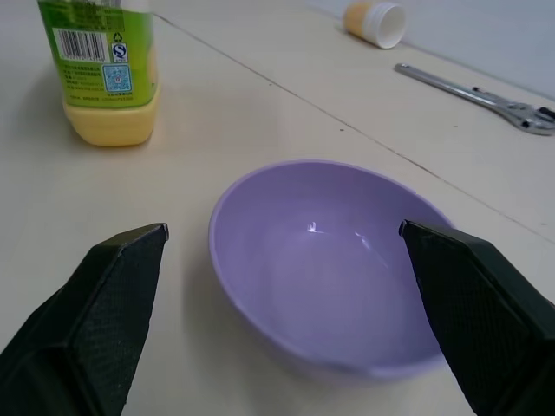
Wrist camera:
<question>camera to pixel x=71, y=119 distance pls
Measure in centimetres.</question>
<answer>I'd estimate 24.5 centimetres.</answer>
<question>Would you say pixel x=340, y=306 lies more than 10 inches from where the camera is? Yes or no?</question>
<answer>no</answer>
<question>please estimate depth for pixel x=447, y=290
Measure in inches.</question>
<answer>About 3.1 inches.</answer>
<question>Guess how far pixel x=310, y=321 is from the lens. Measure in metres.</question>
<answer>Estimated at 0.181 metres.</answer>
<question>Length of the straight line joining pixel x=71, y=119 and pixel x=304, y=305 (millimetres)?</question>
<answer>roughly 209 millimetres</answer>
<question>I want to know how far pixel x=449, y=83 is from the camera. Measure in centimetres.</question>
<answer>It's 47.9 centimetres away.</answer>
